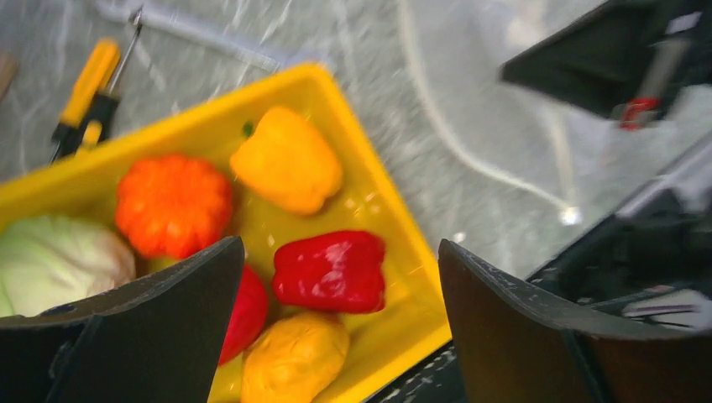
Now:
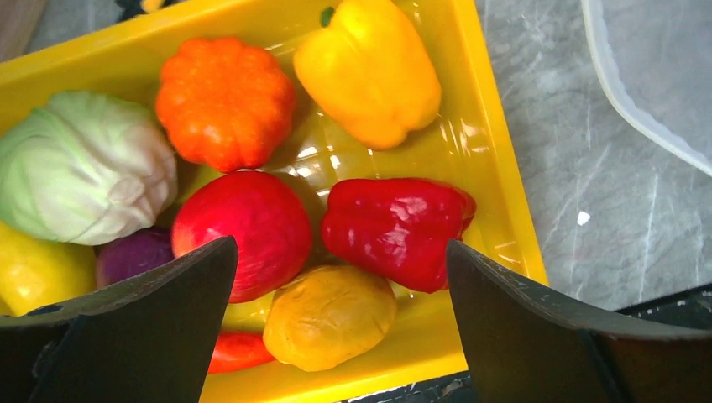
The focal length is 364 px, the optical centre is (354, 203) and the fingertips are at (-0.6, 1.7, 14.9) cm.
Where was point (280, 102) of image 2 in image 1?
[222, 196]
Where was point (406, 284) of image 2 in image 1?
[351, 309]
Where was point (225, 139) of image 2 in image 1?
[183, 231]
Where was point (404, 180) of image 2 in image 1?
[329, 233]
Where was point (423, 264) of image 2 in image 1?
[361, 289]
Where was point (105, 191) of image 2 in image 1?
[83, 292]
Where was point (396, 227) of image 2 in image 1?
[334, 267]
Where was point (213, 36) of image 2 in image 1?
[159, 155]
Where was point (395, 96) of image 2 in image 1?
[311, 175]
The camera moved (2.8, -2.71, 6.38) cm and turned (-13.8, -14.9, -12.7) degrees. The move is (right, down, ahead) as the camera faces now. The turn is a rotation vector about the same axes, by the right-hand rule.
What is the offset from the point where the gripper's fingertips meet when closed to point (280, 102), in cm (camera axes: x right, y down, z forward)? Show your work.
In image 1: (222, 196)
Lens distortion: small
Corrected for the turn = (222, 196) rotated by (13.8, 14.9, 12.7) degrees = (333, 91)
Parallax in x = 333 − 280 = 53 px
Pixels from centre = 333 − 354 = -21 px
Depth = (focal length × move right − pixels from centre × move ahead) / parallax = (364 × 2.8 − (-21) × 6.38) / 53 = (1019.2 − (-133.98)) / 53 = 1153.18 / 53 = 21.8 cm
Right of the camera = (x − centre x) × depth / focal length = (280 − 354) × 21.8 / 364 = -4.4 cm
Down from the camera = (y − centre y) × depth / focal length = (102 − 203) × 21.8 / 364 = -6.0 cm
From the fingertips = (right, down, depth) − fingertips = (-4.4, -6.0, 21.8) − (-0.6, 1.7, 14.9) = (-3.8, -7.7, 6.9) cm
Between the fingers? no
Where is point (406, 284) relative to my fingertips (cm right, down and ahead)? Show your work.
In image 1: (351, 309)
Lens distortion: small
Corrected for the turn = (351, 309) rotated by (13.8, 14.9, 12.7) degrees = (432, 227)
Parallax in y = 227 − 284 = -57 px
Pixels from centre = 227 − 203 = 24 px
Depth = (focal length × move down − pixels from centre × move ahead) / parallax = (364 × (-2.71) − 24 × 6.38) / (-57) = (-986.44 − 153.12) / (-57) = -1139.56 / (-57) = 20.0 cm
Right of the camera = (x − centre x) × depth / focal length = (406 − 354) × 20.0 / 364 = 2.9 cm
Down from the camera = (y − centre y) × depth / focal length = (284 − 203) × 20.0 / 364 = 4.5 cm
From the fingertips = (right, down, depth) − fingertips = (2.9, 4.5, 20.0) − (-0.6, 1.7, 14.9) = (3.5, 2.8, 5.1) cm
Between the fingers? no
